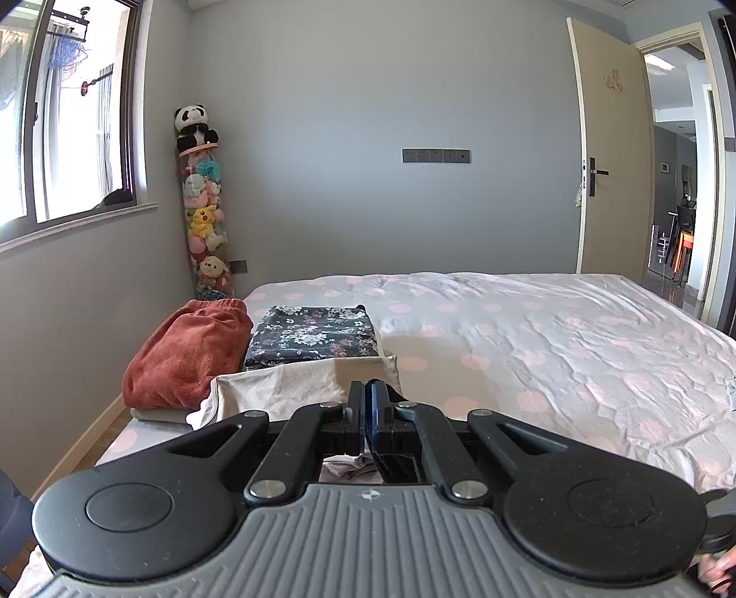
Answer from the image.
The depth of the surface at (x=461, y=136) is 1.92 m.
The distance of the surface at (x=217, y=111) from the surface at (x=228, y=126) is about 0.15 m.
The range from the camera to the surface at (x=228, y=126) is 1.90 m.
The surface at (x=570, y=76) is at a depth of 1.66 m.
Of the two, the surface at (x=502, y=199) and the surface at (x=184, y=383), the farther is the surface at (x=502, y=199).
